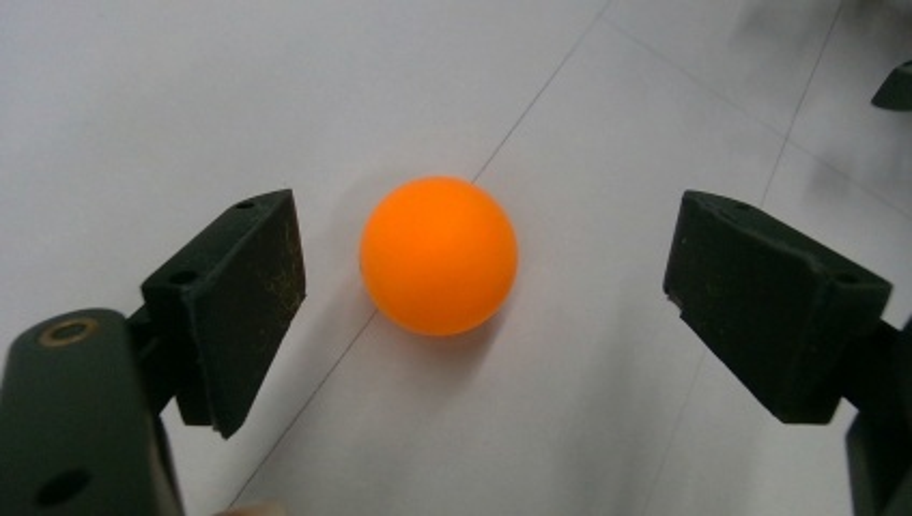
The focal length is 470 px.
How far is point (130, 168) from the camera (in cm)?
13.3
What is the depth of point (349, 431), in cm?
11.9
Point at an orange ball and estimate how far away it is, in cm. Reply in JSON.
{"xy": [437, 239], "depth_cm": 10.2}
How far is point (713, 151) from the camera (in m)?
0.180
